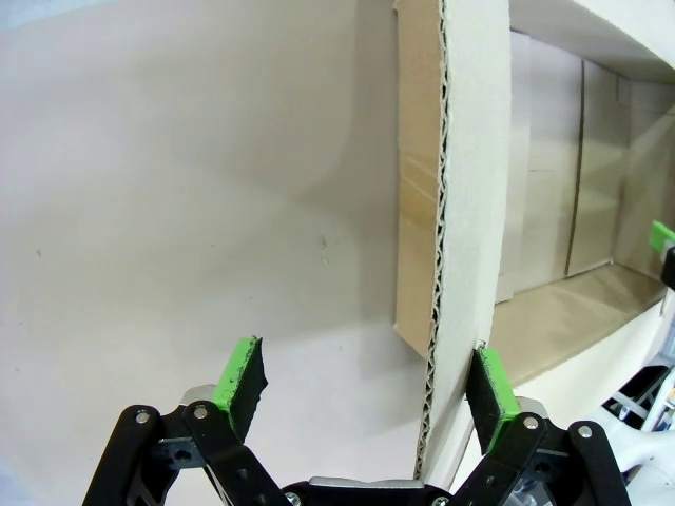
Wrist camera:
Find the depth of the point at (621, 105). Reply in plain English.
Maybe 341 millimetres.
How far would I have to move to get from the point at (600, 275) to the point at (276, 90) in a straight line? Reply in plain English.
It's about 404 millimetres.
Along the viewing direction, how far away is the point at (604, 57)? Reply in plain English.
Close to 263 millimetres.
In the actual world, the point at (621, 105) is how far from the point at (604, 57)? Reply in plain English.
116 millimetres or so.
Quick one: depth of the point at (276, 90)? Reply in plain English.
218 millimetres or so.
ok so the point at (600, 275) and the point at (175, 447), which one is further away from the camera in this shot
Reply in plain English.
The point at (600, 275), by depth.
